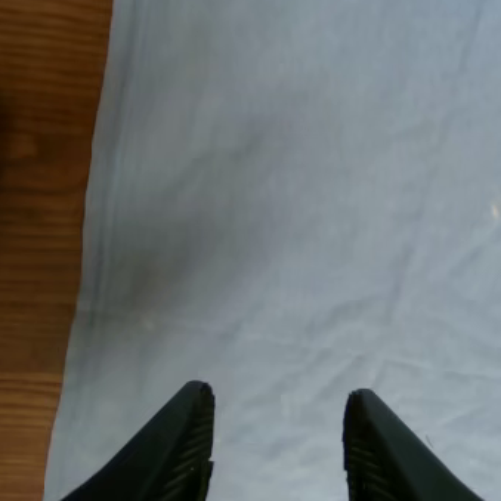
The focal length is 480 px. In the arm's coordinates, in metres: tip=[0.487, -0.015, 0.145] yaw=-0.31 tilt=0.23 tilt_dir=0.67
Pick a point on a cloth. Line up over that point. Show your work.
Cloth: at (420, 212)
Where the gripper would land: (242, 223)
Offset right in the picture: about 0.092 m
Offset up in the picture: about 0.004 m
Picture right, in the arm's axes = (cos(yaw), sin(yaw)) = (cos(-0.31), sin(-0.31)) = (0.952, -0.305)
Picture up, in the arm's axes = (-sin(yaw), cos(yaw)) = (0.305, 0.952)
Move = offset right * picture right + offset up * picture up = 0.092 * (0.952, -0.305) + 0.004 * (0.305, 0.952) = (0.089, -0.024) m
New position = tip + move = (0.487, -0.015) + (0.089, -0.024) = (0.576, -0.039) m
Length of the move = sqrt(0.089^2 + (-0.024)^2) = 0.092 m
Lined up already (within 0.02 m)? 0.092 >= 0.02, so no
